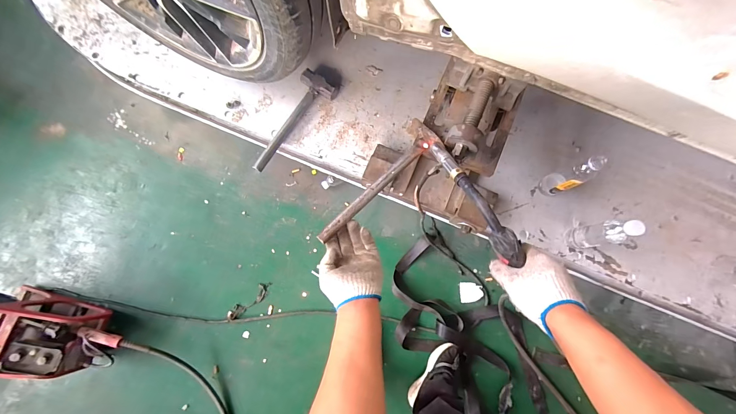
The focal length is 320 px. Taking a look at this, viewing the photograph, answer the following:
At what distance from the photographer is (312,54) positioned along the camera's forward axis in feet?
3.14

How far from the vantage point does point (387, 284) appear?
1.27m

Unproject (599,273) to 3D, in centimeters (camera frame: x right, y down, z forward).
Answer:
(60.4, 17.2, 82.6)

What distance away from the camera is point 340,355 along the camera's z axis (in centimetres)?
44.3

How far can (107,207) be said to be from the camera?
1.36 metres

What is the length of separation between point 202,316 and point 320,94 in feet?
3.27

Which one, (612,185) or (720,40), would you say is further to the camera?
(612,185)

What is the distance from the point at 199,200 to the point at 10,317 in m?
0.67

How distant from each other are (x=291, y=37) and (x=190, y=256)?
109.0 cm

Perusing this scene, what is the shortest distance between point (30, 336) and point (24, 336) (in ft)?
0.05

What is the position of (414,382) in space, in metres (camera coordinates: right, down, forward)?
(0.175, 0.662, 1.194)

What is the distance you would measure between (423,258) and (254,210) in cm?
75.2

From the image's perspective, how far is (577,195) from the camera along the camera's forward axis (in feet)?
2.83

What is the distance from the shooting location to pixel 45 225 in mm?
1330

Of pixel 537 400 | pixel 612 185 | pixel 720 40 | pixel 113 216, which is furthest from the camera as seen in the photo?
pixel 113 216

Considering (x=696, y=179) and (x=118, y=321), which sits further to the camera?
(x=118, y=321)

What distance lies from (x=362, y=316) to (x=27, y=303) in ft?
4.78

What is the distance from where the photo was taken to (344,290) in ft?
1.68

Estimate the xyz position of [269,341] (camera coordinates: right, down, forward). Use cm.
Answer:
(-40.0, 54.2, 128.1)

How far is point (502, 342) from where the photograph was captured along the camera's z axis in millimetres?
1258

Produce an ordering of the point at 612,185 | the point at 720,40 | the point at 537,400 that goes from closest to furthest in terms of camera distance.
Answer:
the point at 720,40, the point at 612,185, the point at 537,400

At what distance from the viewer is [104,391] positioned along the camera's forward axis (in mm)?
1216

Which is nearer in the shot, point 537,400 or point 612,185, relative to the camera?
point 612,185
